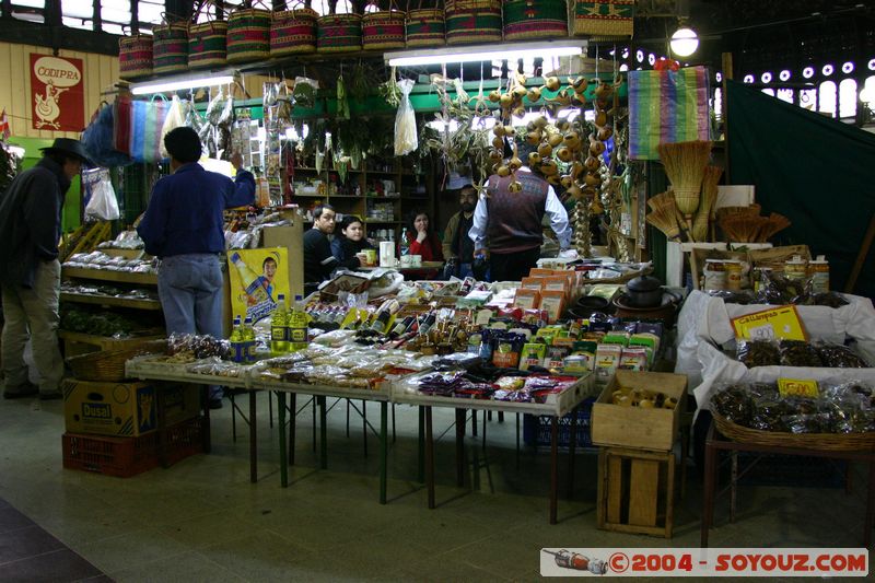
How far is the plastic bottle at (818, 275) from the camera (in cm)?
446.1
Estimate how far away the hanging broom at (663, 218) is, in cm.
550.8
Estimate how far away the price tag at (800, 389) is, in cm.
356.8
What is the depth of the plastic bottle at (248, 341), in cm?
452.7
